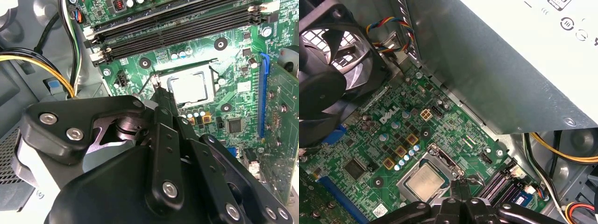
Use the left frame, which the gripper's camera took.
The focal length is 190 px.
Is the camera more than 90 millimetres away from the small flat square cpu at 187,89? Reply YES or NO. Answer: YES
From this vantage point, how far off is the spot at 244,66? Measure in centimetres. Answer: About 18.3 centimetres
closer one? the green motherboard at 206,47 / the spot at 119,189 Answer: The spot at 119,189
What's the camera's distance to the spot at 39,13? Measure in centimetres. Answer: About 18.3 centimetres
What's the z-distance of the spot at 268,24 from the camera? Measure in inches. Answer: About 6.3 inches
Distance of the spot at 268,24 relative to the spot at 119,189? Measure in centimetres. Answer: About 18.1 centimetres
